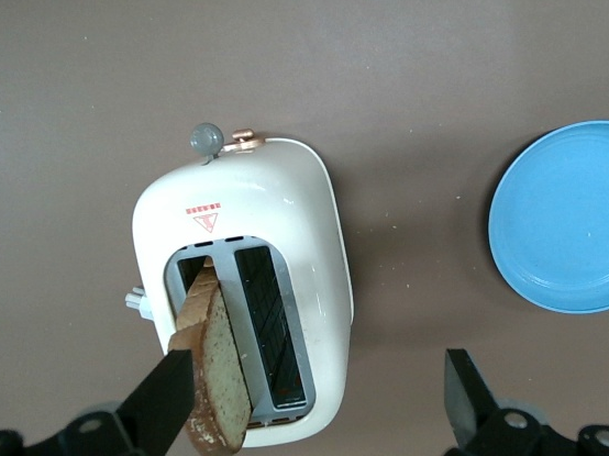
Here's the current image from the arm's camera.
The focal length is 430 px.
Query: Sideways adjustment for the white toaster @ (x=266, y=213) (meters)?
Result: 0.04 m left
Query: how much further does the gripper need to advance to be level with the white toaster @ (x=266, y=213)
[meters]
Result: approximately 0.12 m
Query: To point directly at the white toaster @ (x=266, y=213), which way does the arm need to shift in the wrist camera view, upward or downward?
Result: up
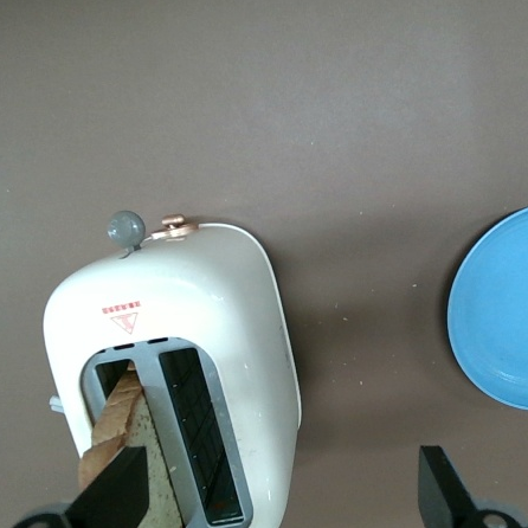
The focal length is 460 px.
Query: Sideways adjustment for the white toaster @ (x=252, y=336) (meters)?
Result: 0.03 m left
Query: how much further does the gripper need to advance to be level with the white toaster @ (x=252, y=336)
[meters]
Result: approximately 0.13 m
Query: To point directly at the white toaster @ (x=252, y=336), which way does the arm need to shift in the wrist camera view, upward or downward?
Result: up
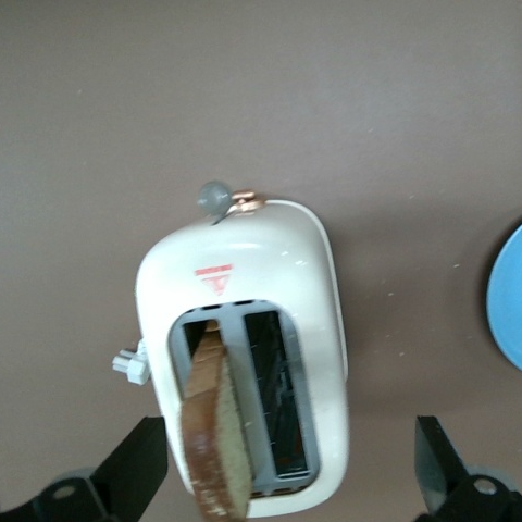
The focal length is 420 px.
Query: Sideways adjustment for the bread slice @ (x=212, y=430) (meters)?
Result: 0.05 m left
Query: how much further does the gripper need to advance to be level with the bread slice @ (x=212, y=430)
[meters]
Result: approximately 0.07 m
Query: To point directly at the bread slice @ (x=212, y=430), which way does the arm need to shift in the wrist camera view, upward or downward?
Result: down
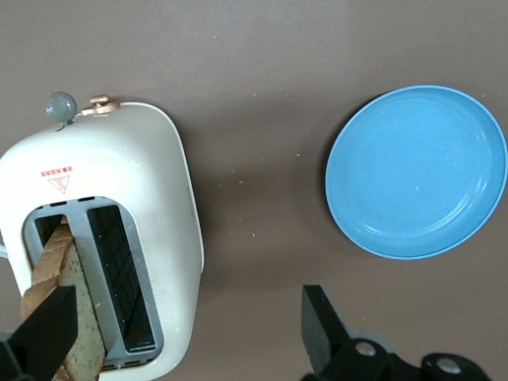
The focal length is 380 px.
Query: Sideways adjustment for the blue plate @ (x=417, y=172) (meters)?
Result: 0.24 m right
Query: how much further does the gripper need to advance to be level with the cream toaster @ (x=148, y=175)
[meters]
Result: approximately 0.12 m
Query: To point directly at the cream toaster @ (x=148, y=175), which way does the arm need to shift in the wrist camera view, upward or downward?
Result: up
